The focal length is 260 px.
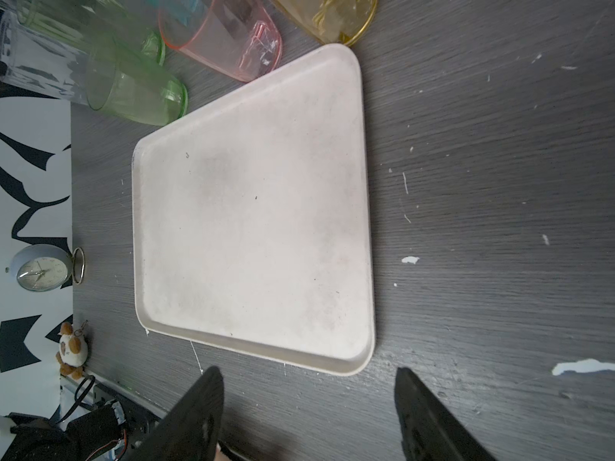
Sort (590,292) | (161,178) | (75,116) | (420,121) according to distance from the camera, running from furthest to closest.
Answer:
1. (75,116)
2. (161,178)
3. (420,121)
4. (590,292)

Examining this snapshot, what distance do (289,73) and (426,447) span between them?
0.916ft

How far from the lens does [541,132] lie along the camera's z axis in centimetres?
15.9

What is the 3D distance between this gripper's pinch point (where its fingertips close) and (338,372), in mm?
140

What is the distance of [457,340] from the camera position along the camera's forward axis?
18.2 cm

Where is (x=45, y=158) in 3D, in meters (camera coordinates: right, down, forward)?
(-0.589, -0.151, 0.597)

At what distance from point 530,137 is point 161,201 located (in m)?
0.422

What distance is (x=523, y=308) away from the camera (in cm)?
16.2

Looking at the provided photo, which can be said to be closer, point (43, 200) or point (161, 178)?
point (161, 178)

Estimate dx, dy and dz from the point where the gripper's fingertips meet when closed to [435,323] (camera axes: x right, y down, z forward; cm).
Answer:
(9.3, 1.4, 9.6)

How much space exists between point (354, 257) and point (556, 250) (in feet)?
0.434

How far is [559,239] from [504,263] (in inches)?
1.22

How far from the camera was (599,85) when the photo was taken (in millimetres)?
145

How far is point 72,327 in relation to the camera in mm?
533

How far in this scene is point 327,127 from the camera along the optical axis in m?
0.240

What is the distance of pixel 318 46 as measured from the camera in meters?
0.248

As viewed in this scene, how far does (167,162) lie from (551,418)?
0.463 m

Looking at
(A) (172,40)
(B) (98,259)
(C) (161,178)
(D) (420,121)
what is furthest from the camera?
(B) (98,259)

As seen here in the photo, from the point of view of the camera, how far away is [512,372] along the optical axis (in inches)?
6.47

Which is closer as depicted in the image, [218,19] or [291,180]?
[218,19]

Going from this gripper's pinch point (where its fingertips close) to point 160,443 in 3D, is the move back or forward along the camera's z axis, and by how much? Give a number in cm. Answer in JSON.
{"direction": "back", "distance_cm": 3.4}

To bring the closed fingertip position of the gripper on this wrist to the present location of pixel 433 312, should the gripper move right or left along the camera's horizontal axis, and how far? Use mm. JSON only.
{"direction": "right", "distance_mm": 92}

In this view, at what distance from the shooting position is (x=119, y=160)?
0.471m

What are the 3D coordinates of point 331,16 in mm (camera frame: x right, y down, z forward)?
(19, -151, 196)

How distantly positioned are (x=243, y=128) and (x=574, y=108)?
0.278 m

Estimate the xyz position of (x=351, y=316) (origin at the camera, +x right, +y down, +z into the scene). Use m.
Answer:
(0.039, 0.070, 0.225)

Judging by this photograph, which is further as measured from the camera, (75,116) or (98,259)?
(75,116)
